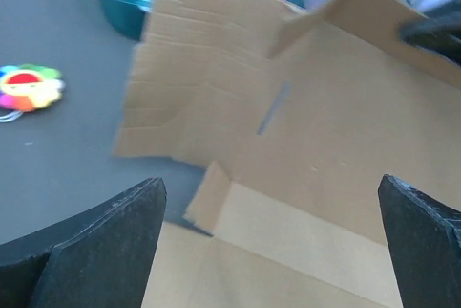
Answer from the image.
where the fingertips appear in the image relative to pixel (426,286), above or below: above
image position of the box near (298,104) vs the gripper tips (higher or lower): higher
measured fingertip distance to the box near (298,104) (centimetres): 18.3
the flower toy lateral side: left
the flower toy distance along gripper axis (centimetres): 18.6
